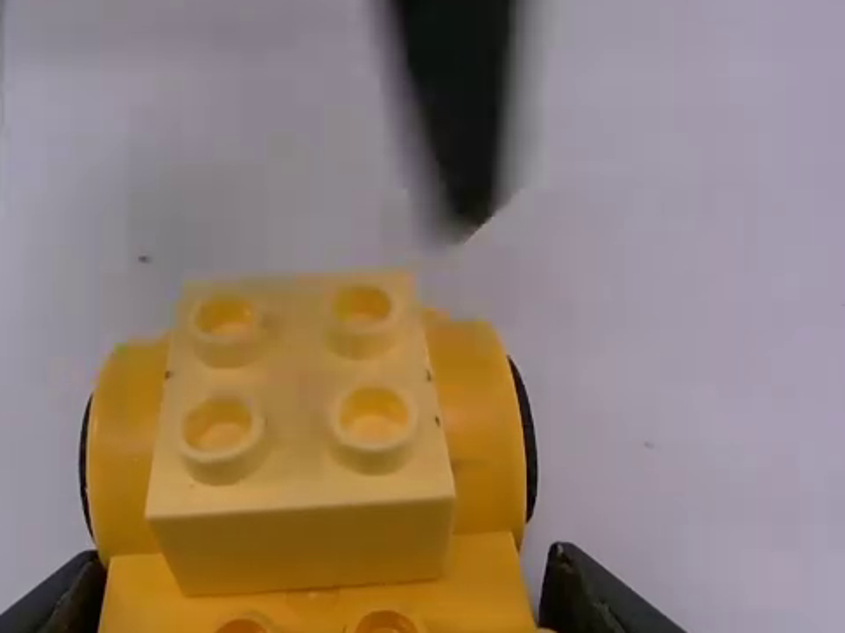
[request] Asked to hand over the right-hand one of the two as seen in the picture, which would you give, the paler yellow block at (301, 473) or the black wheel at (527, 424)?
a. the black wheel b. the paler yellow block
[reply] a.
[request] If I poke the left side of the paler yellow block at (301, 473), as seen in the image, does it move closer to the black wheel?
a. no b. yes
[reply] b.
